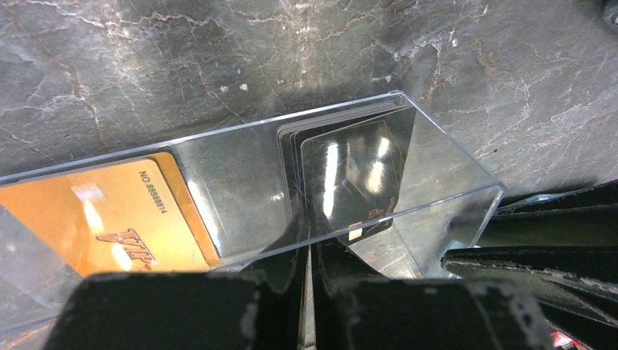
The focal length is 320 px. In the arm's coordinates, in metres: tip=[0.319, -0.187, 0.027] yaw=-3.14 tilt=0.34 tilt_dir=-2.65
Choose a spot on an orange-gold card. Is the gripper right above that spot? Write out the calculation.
Orange-gold card: pixel (110, 218)
Where the gripper would land: (301, 194)
Error right in the image ≈ -0.084 m
Error up in the image ≈ 0.010 m, ignoring height (the point only appears below the landing spot because of the viewpoint)
Image right, in the arm's axes = (cos(yaw), sin(yaw)) = (cos(-3.14), sin(-3.14)) = (-1.000, -0.002)
Image up, in the arm's axes = (-sin(yaw), cos(yaw)) = (0.002, -1.000)
Move = error right × image right + error up × image up = -0.084 × (-1.000, -0.002) + 0.010 × (0.002, -1.000) = (0.084, -0.010) m
Goal = tip + move = (0.319, -0.187) + (0.084, -0.010) = (0.403, -0.197) m
Length of the move = √(0.084² + (-0.010)²) = 0.085 m
Lined up (within 0.02 m)? 0.085 ≥ 0.02, so no
